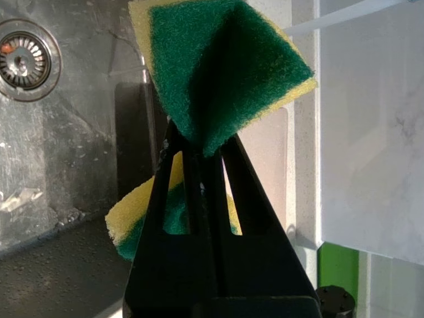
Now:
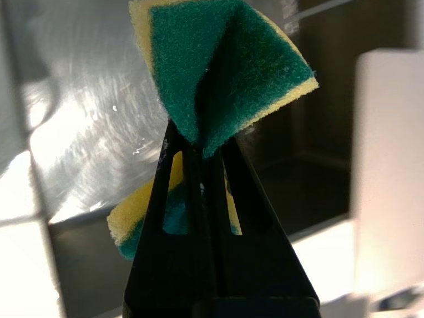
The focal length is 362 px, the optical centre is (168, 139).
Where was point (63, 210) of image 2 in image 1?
out of view
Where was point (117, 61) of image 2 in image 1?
out of view
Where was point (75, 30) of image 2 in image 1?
out of view
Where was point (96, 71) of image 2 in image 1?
out of view
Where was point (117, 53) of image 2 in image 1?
out of view
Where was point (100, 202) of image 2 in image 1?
out of view
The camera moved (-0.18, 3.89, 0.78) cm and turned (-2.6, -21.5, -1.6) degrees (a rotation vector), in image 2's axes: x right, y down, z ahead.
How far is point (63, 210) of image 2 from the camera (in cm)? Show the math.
Match in image 1: out of view, so can't triangulate
Depth ≈ 49.1 cm
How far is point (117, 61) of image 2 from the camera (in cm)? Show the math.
Match in image 1: out of view, so can't triangulate
Depth ≈ 50.8 cm
